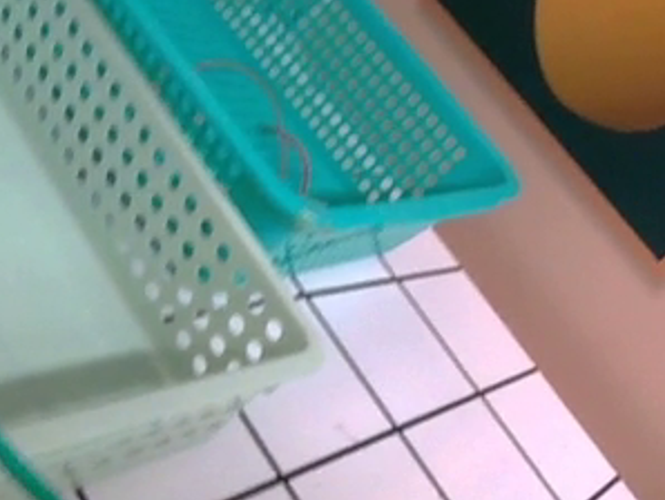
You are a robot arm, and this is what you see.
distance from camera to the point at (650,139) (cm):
65.9
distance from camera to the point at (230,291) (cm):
40.8
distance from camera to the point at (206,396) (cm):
32.7
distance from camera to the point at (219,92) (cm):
64.0
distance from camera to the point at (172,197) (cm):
42.6
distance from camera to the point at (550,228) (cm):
71.4
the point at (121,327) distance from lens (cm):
43.6
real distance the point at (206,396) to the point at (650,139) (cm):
46.3
